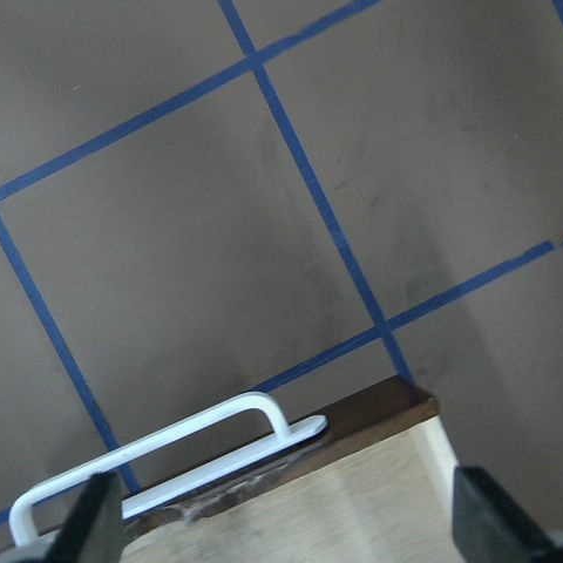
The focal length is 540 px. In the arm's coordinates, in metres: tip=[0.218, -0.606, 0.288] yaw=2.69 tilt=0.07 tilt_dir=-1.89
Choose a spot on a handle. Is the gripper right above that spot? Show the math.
Handle: at (285, 436)
Where the gripper would land: (262, 343)
Offset right in the image ≈ 0.010 m
Offset up in the image ≈ -0.032 m
Image right, in the arm's axes = (cos(yaw), sin(yaw)) = (cos(2.69), sin(2.69)) = (-0.900, 0.436)
Image up, in the arm's axes = (-sin(yaw), cos(yaw)) = (-0.436, -0.900)
Move = offset right × image right + offset up × image up = 0.010 × (-0.900, 0.436) + (-0.032) × (-0.436, -0.900) = (0.005, 0.033) m
Goal = tip + move = (0.218, -0.606) + (0.005, 0.033) = (0.223, -0.573) m
Length of the move = √(0.005² + 0.033²) = 0.033 m
Lined up (within 0.02 m)? 0.033 ≥ 0.02, so no
